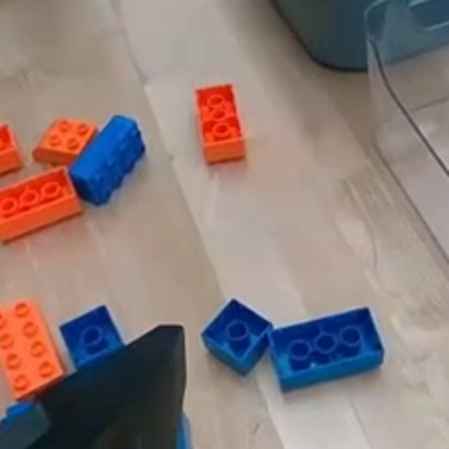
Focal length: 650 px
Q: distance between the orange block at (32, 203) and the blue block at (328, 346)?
Roughly 235 millimetres in a straight line.
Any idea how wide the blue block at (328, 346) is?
Maybe 37 millimetres.
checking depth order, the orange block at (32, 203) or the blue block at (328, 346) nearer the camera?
The blue block sits closer.
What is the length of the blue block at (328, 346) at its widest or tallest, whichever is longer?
close to 64 millimetres
